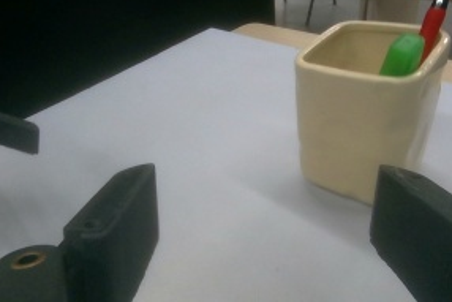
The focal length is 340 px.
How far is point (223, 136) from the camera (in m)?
0.366
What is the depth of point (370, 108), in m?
0.206
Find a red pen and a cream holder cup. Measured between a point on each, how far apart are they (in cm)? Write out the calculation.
Red pen: pixel (435, 16), depth: about 21.0 cm
Cream holder cup: pixel (365, 111), depth: about 21.0 cm
Difference in the image plane: about 7.3 cm
Depth difference = 21.0 - 21.0 = 0.0 cm
Distance = sqrt(difference in the image plane^2 + depth difference^2) = sqrt(7.3^2 + 0.0^2) = 7.3 cm
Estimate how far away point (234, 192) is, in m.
0.301
